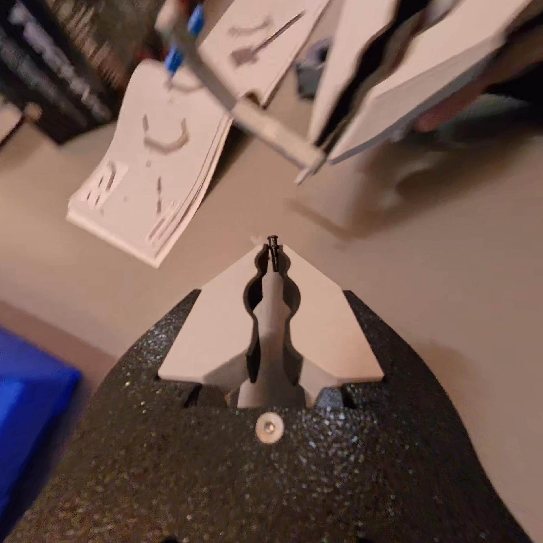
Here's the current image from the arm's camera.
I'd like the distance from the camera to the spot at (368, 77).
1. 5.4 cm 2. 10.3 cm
2.
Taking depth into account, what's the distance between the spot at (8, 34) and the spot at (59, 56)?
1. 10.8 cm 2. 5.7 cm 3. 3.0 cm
3.
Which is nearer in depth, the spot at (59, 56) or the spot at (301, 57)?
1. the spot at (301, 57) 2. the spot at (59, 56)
2.
